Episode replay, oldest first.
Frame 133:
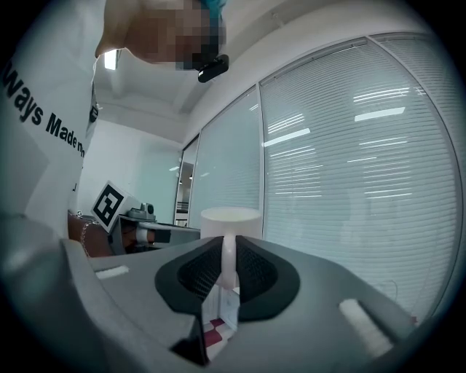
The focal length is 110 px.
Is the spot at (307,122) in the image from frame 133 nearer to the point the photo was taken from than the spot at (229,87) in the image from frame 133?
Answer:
Yes.
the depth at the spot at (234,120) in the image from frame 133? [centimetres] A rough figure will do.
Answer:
111 cm.
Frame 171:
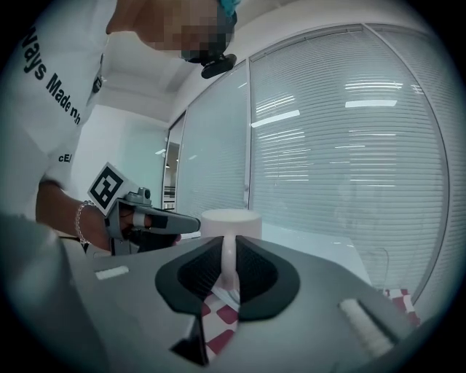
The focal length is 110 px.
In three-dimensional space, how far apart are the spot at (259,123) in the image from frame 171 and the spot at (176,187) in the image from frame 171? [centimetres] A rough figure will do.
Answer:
145 cm.
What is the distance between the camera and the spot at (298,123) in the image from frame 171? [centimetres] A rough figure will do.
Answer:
50 cm.
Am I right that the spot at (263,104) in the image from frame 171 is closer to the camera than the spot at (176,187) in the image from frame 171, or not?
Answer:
Yes.
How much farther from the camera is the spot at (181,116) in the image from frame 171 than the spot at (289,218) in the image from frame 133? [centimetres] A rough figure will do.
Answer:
131 cm.
